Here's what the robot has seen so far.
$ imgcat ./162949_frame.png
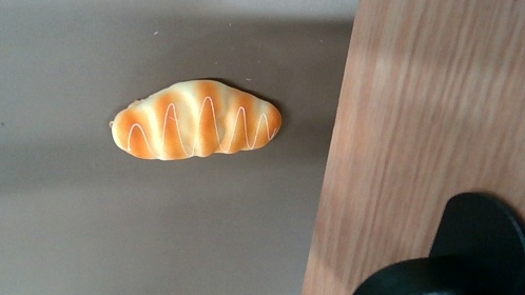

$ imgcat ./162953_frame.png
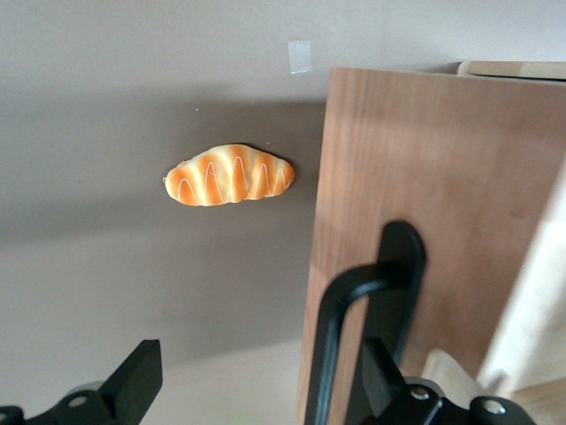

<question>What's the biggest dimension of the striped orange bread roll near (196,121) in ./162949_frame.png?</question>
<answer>0.13 m</answer>
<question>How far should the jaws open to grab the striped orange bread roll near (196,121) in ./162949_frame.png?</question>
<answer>0.06 m</answer>
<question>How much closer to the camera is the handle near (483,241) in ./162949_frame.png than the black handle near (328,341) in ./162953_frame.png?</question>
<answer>0.04 m</answer>
